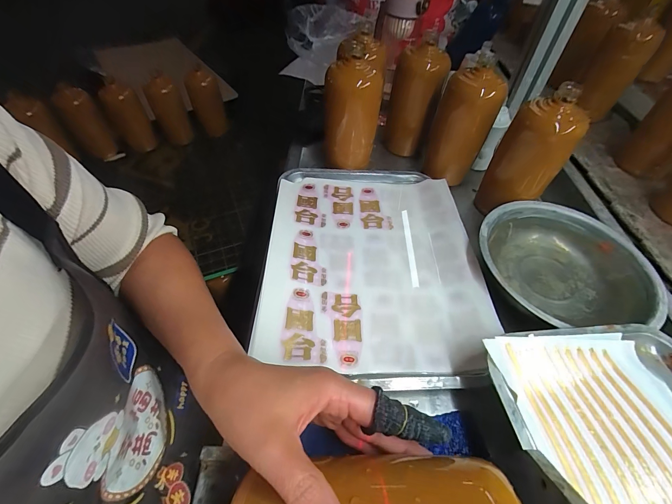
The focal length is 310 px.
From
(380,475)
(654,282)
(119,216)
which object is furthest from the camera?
(654,282)

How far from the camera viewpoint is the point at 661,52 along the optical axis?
76.9 centimetres

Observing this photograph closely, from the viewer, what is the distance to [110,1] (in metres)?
1.118

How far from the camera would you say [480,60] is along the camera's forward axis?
1.343 ft

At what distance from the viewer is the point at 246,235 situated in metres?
0.679

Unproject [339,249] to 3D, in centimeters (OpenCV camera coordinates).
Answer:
(0.5, -0.4, 42.4)

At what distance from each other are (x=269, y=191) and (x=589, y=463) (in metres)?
0.752

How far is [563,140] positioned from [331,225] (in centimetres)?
31.5

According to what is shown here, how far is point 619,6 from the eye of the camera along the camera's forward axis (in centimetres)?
61.0

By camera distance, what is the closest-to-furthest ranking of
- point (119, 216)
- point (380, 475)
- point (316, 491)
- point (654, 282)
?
point (316, 491) < point (380, 475) < point (119, 216) < point (654, 282)

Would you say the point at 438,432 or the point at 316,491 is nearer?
the point at 316,491

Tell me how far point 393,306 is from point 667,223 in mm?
448

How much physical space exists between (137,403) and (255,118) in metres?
0.905

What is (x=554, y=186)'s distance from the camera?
512mm

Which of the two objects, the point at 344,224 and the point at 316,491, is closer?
the point at 316,491

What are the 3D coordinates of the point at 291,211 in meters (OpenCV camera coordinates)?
(-0.066, -0.061, 0.452)

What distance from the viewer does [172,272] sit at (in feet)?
0.974

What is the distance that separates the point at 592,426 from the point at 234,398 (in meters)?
0.296

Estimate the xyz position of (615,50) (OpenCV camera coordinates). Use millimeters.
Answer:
(493, -356, 539)

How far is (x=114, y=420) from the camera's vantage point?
196 mm

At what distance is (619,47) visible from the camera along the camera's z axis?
21.11 inches

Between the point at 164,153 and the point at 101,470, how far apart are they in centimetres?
93.2
